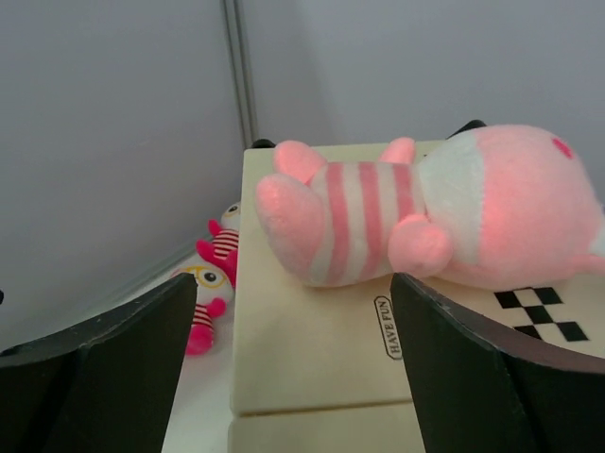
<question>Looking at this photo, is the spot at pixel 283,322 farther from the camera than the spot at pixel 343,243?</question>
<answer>yep</answer>
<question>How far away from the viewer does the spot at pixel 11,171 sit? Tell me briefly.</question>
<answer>Somewhere near 0.559 meters.</answer>
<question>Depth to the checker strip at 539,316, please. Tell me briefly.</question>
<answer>Somewhere near 0.209 meters.</answer>
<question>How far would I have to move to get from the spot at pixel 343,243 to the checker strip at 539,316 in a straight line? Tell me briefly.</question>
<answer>Looks like 0.128 meters.</answer>
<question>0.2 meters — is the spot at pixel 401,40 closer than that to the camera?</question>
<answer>nope</answer>
